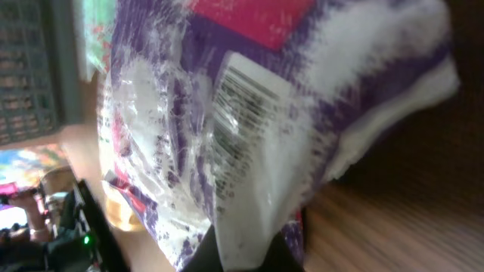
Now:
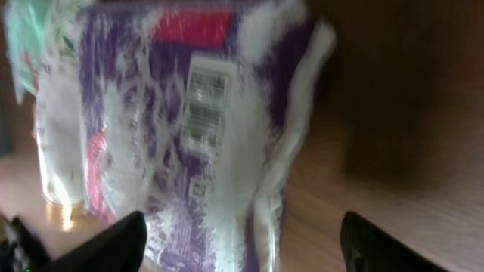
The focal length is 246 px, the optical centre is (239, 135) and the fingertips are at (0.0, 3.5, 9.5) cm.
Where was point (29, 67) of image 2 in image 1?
[102, 40]
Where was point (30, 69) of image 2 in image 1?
[103, 42]
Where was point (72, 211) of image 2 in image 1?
[131, 215]
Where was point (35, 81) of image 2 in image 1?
[107, 59]
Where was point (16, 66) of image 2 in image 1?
[88, 39]
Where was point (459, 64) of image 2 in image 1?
out of view
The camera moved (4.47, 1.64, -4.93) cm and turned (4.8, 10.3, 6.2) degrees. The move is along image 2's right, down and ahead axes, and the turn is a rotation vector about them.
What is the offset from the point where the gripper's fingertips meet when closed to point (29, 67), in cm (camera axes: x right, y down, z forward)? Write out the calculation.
Match in image 1: (102, 40)
Lens distortion: small
With the camera's turn undone = (102, 40) rotated by (-4.8, -10.3, -6.2) degrees = (32, 71)
Parallax in y = 71 - 67 = 4 px, too small to triangulate
Depth by eye ~ 21.4 cm
Right of the camera ~ -18.5 cm
Down from the camera ~ -5.9 cm
Offset = (right, down, depth) - fingertips = (-18.5, -5.9, 21.4) - (0.0, 3.5, 9.5) = (-18.5, -9.4, 11.9) cm
Would closing now pinch that exact spot? no
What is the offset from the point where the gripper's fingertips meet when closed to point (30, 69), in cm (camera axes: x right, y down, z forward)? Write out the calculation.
Match in image 1: (103, 42)
Lens distortion: small
With the camera's turn undone = (103, 42) rotated by (-4.8, -10.3, -6.2) degrees = (33, 74)
Parallax in y = 74 - 69 = 5 px, too small to triangulate
Depth by eye ~ 21.4 cm
Right of the camera ~ -18.4 cm
Down from the camera ~ -5.8 cm
Offset = (right, down, depth) - fingertips = (-18.4, -5.8, 21.4) - (0.0, 3.5, 9.5) = (-18.4, -9.3, 11.9) cm
Would closing now pinch that exact spot? no
